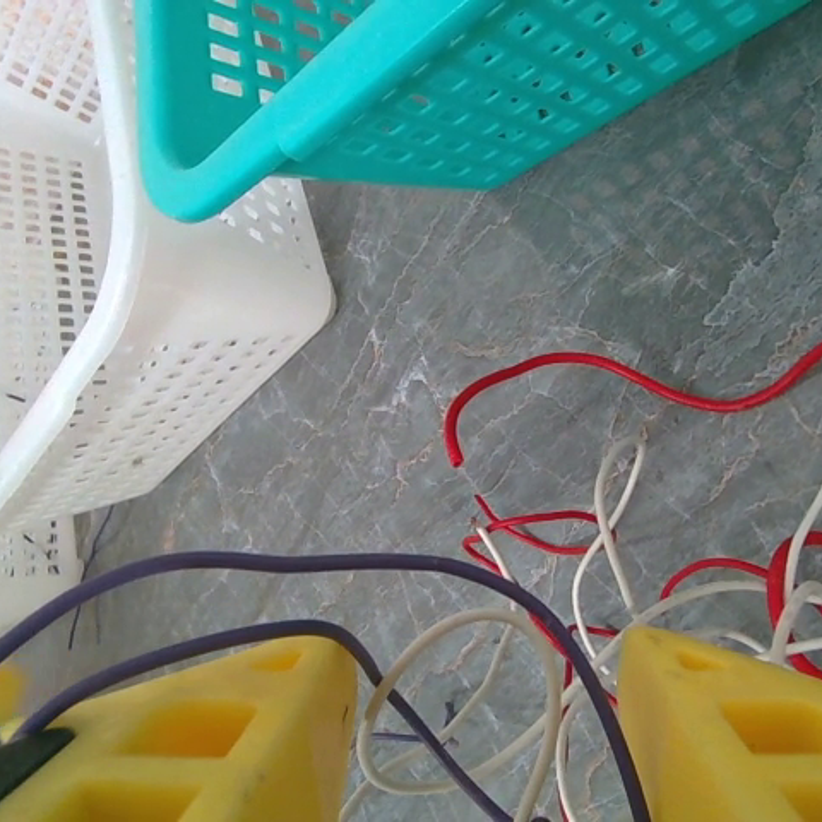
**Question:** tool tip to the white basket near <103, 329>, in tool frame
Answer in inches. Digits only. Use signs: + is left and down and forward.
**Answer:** [+4.2, -0.4, +4.2]

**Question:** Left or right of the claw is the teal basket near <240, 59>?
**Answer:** left

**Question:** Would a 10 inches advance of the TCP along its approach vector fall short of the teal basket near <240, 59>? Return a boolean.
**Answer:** False

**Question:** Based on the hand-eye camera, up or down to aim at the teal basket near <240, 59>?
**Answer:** up

